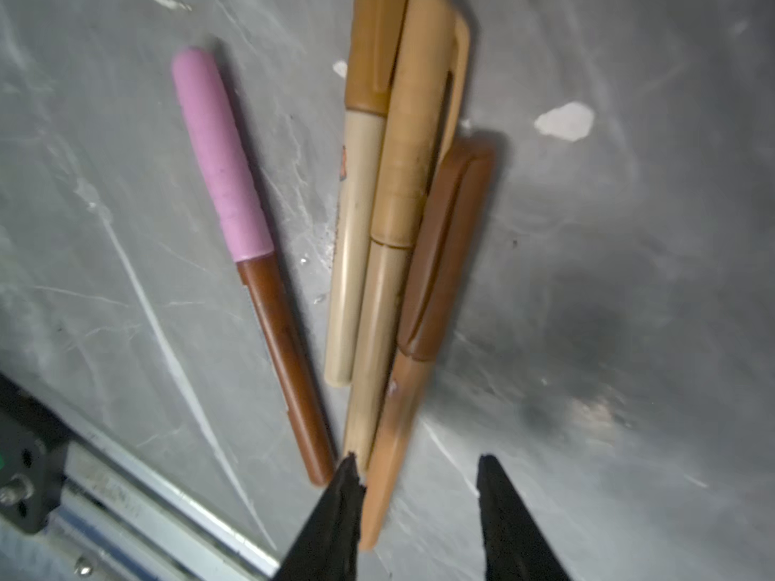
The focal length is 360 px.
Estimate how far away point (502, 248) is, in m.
0.102
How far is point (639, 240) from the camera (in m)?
0.093
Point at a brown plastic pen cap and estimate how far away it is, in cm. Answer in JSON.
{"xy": [455, 196], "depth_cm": 8.8}
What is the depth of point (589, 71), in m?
0.087
